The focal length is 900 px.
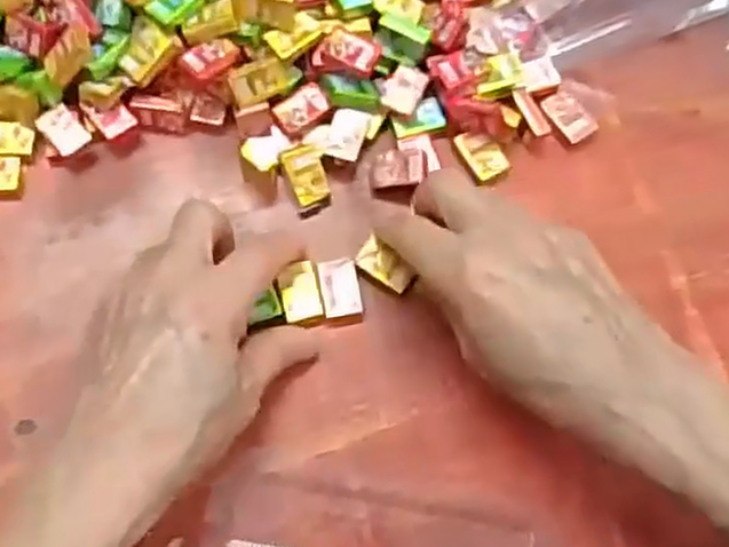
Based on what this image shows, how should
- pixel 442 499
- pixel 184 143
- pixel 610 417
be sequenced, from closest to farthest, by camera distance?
pixel 610 417, pixel 442 499, pixel 184 143

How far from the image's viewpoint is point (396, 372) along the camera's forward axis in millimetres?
396

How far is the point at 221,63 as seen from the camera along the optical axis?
1.325ft

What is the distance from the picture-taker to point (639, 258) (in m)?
0.421

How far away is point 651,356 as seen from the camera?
1.091 ft

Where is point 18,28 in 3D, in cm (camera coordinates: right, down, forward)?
(-16.3, -11.5, 40.5)

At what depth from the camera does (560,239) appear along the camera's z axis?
0.358 m

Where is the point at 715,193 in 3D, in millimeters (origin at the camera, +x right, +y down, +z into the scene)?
(164, -38, 433)

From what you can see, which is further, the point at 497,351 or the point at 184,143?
the point at 184,143

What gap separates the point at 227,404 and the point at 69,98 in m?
0.172

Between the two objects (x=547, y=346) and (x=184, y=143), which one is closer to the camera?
(x=547, y=346)

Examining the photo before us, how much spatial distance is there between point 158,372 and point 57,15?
0.607ft

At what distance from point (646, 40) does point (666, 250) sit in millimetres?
110

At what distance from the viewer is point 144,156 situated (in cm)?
42.1

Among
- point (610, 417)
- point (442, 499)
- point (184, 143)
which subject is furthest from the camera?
point (184, 143)

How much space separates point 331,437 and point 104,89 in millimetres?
186

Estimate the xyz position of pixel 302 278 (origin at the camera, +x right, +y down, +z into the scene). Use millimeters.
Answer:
(-28, 2, 401)

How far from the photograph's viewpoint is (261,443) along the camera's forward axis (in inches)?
15.12

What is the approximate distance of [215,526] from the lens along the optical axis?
37.3cm

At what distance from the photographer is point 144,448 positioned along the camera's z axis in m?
0.319

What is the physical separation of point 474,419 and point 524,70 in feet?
0.551

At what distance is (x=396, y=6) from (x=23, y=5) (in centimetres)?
18.0

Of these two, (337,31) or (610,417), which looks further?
(337,31)
